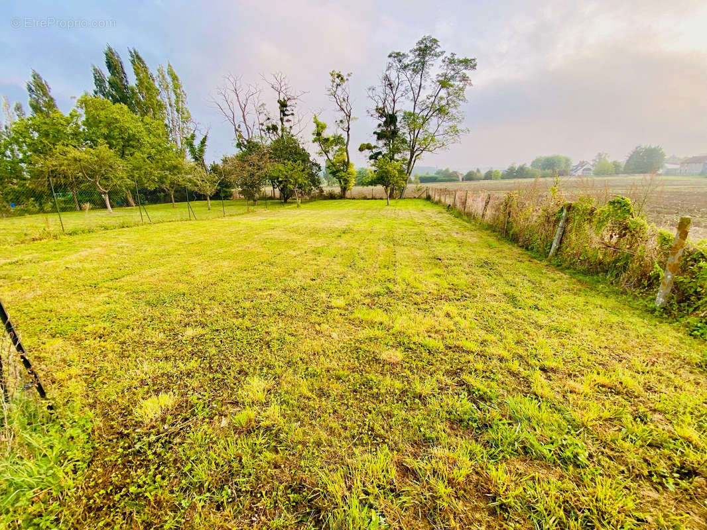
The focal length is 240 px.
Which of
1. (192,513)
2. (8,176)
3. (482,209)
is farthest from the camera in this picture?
(8,176)

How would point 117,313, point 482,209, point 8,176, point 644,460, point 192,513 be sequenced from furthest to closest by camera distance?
point 8,176 > point 482,209 > point 117,313 > point 644,460 > point 192,513

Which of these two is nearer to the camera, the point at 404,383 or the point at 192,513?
the point at 192,513

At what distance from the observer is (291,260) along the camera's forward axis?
5660 mm

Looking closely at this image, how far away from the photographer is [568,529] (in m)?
1.19

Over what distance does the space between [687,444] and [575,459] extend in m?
0.79

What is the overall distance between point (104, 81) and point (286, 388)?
41137 mm

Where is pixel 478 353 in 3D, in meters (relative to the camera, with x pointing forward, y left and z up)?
(2.50, -1.31, -0.93)

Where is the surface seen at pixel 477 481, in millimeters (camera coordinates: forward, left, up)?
(1409, -730, -1282)

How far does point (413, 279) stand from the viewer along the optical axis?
4520mm

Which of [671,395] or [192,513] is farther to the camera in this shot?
[671,395]

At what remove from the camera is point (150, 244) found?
7.04m

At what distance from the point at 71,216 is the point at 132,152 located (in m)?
10.2

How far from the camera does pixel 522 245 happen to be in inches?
263

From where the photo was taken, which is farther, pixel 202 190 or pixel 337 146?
pixel 337 146

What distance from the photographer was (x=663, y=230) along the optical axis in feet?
11.5

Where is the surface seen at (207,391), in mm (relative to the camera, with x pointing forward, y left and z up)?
(2035, 1247, -1077)

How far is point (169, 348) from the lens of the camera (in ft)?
8.43

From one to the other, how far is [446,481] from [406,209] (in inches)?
645

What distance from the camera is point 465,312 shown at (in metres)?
3.31

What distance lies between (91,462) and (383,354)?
2208mm

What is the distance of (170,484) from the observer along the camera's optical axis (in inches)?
54.6

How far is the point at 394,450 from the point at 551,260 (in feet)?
19.1
